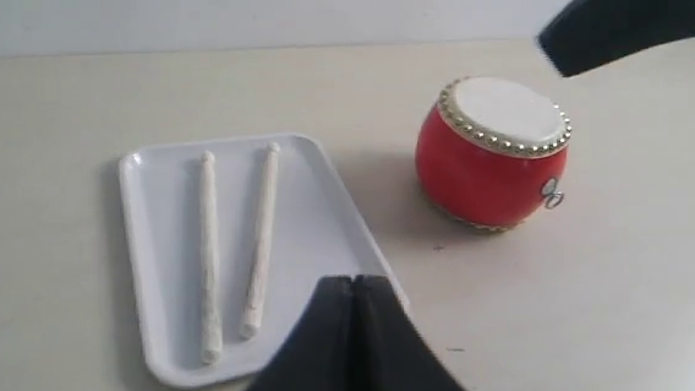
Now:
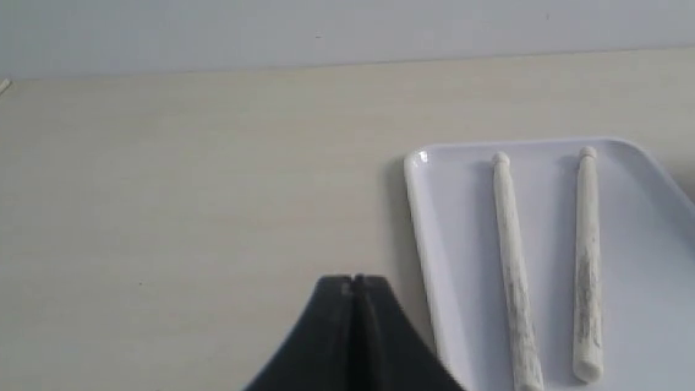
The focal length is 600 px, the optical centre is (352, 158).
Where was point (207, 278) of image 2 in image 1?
out of view
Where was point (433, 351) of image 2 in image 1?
[137, 334]
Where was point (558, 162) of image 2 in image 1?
[254, 157]
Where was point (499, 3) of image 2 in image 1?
[210, 4]
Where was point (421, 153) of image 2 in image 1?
[135, 156]
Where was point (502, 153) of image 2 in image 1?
[208, 152]
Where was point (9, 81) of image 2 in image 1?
out of view
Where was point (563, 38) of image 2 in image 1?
[268, 36]
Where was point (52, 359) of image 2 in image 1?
out of view
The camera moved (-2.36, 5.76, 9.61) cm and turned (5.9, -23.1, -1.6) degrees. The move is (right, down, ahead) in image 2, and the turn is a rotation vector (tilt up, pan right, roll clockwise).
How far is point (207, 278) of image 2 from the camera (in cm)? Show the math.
Same point in image 1: out of view, so can't triangulate
Depth ≈ 39.1 cm
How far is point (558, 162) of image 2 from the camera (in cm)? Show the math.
Same point in image 1: (254, 157)
Lens distortion: small
Corrected for the turn = (254, 157) rotated by (-5.9, 23.1, 1.6) degrees = (499, 221)
Shift in x = 499 - 558 = -59 px
Pixels from centre = 499 - 352 = 147 px
Depth = (focal length · move right - pixels from centre · move ahead) / shift = (600 · (-2.36) - 147 · 9.61) / (-59) = (-1416 - 1412.67) / (-59) = -2828.67 / (-59) = 47.9 cm
